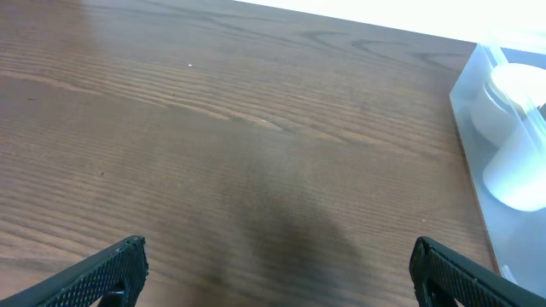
the container located at (497, 96) fingertip range (mm) = 293
